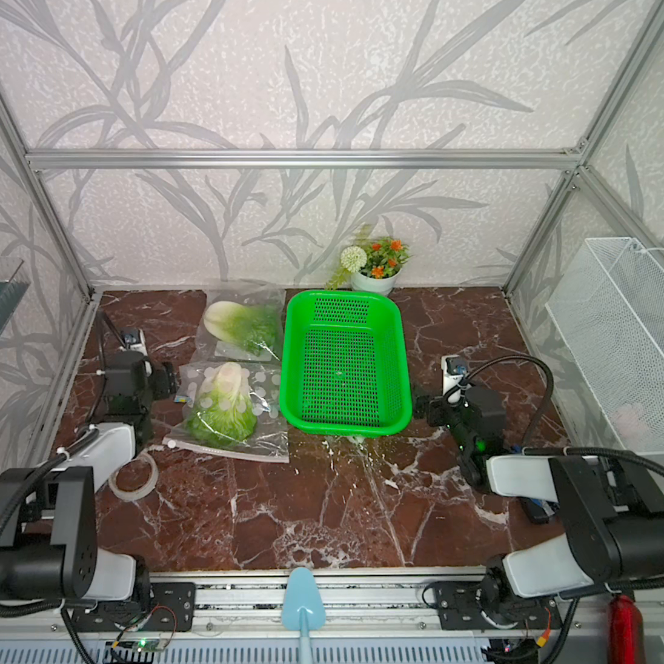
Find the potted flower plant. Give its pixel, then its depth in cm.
(370, 266), 110.5 cm
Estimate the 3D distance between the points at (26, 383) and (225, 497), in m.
0.525
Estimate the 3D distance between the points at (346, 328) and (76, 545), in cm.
81.2
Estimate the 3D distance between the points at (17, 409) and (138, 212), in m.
0.523
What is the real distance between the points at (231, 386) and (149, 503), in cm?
27.3
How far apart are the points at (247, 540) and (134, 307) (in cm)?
67.0
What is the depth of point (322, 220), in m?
1.112
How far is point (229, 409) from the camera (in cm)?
91.5
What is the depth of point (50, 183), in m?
1.018
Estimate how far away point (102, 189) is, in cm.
103.5
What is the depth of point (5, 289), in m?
0.726
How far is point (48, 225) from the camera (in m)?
1.063
